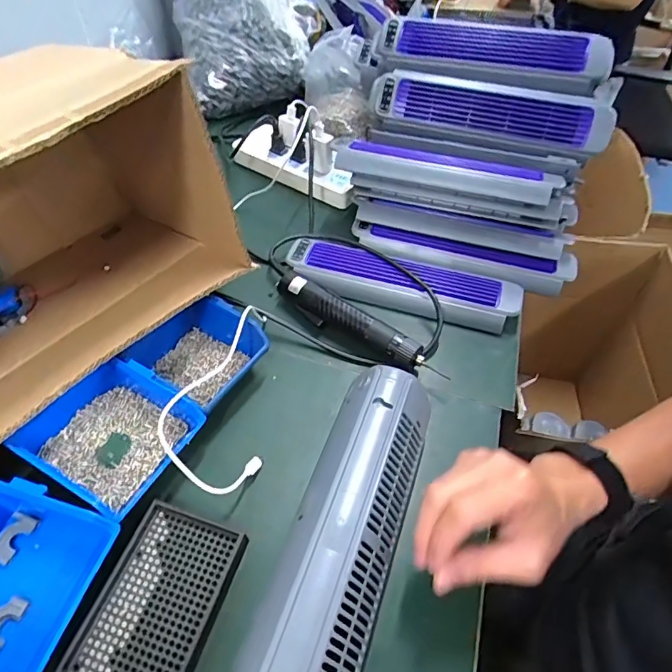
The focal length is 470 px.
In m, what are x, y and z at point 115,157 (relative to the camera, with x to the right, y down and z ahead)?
(-0.274, -0.222, 0.590)

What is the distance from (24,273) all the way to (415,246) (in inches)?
20.24

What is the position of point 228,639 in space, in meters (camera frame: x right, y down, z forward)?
(-0.088, 0.249, 0.390)

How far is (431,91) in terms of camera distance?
642 millimetres

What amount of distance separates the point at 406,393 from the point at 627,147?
1.156m

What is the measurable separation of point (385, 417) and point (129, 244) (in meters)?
0.429

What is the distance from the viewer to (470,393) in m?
0.532

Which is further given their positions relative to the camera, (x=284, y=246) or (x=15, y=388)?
(x=284, y=246)

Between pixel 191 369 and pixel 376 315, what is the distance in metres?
0.241

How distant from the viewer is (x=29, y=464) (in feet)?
1.298

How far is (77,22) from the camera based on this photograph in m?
0.837

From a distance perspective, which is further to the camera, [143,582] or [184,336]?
[184,336]

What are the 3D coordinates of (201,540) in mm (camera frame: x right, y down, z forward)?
(-117, 178, 413)

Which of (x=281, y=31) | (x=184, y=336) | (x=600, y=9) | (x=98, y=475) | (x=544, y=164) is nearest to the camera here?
(x=98, y=475)

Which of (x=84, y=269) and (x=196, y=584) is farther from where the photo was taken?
(x=84, y=269)

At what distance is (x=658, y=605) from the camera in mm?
331

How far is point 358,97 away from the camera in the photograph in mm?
843

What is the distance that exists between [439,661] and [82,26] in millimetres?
1066

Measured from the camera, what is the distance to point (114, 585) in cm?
38.7

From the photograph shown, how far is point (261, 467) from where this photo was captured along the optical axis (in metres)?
0.461

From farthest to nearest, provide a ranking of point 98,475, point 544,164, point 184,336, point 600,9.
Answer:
point 600,9
point 544,164
point 184,336
point 98,475

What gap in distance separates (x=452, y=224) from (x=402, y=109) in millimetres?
173

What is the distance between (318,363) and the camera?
0.551 meters
